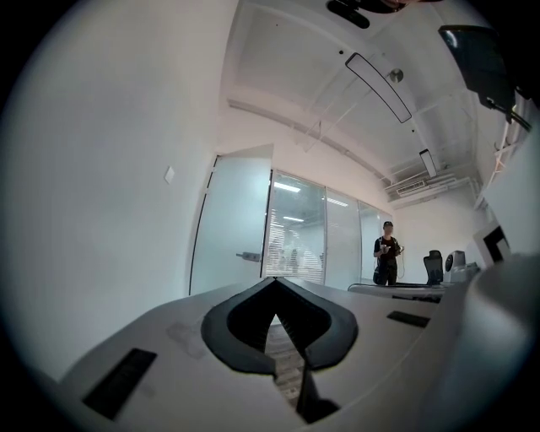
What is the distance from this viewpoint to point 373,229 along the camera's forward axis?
8.768 ft

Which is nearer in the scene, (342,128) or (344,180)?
(342,128)

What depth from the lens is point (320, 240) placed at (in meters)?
2.00

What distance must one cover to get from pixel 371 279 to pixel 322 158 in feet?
9.79

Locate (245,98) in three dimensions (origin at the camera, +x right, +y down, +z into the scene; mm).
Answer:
(-434, -1889, 1620)

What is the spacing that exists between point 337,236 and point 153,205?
2465 millimetres

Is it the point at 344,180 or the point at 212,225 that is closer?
the point at 212,225

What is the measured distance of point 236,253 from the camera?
1.16 meters

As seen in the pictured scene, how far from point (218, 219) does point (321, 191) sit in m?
1.79

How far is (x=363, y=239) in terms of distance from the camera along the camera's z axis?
2.44 m

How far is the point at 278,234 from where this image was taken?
1.76 m

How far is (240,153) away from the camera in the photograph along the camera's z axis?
5.004 feet

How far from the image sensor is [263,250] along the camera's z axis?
64.27 inches

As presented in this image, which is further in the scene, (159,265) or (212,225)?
(212,225)

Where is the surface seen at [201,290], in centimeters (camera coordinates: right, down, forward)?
(-77.9, 84.1, 118.1)

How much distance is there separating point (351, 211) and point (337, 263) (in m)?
1.16

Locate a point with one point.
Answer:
(273, 287)

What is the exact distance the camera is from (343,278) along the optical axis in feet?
6.65
